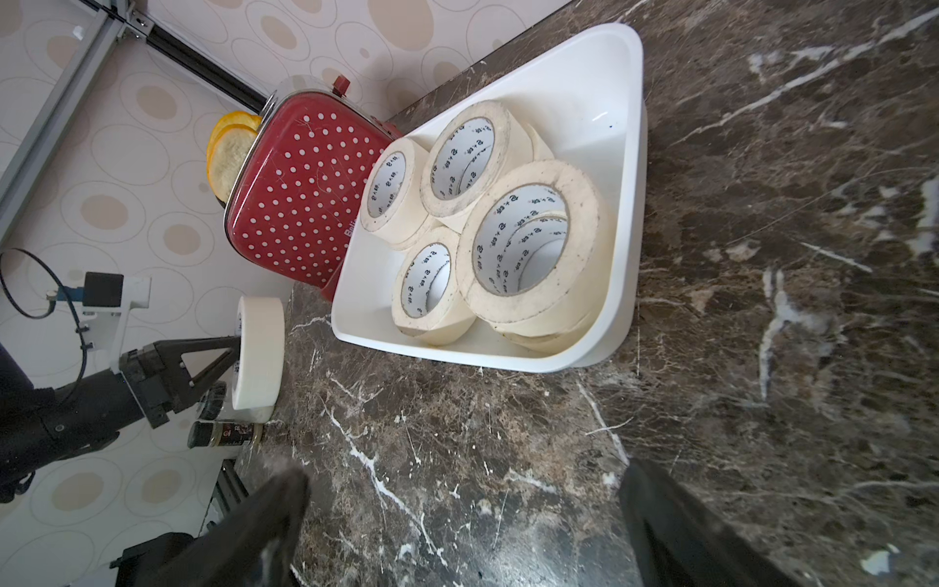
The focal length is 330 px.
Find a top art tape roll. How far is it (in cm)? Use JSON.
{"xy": [536, 239], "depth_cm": 29.8}
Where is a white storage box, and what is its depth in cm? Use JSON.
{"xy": [572, 92], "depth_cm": 29.4}
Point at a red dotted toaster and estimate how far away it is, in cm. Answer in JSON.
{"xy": [291, 211], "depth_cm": 44.6}
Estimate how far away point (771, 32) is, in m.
0.233
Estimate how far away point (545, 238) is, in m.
0.297
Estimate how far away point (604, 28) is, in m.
0.241
